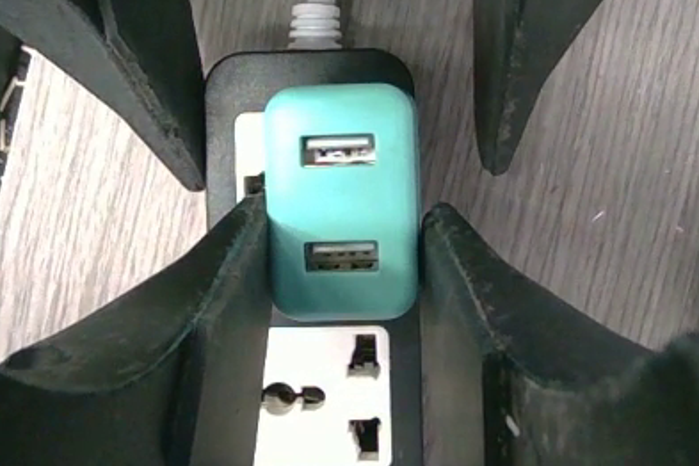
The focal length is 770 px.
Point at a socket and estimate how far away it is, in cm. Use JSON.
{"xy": [322, 399], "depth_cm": 17.6}
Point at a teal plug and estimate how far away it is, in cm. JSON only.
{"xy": [338, 127], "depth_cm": 12.8}
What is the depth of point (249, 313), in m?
0.116
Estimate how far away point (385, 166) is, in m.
0.128
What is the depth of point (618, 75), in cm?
20.3
